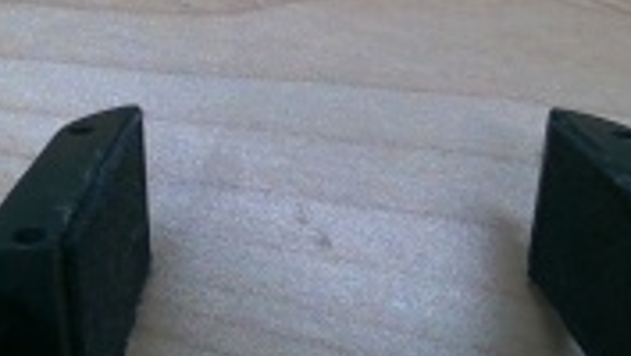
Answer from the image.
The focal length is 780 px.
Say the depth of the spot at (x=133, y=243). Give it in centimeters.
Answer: 9.0 centimeters
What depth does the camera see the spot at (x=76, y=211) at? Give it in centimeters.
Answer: 7.0 centimeters
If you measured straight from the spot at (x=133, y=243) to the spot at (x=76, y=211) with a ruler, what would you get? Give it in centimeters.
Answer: 2.0 centimeters
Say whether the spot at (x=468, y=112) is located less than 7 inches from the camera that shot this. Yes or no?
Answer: Yes
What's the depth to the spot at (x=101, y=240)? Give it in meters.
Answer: 0.075 meters
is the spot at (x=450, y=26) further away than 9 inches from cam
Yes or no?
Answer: No
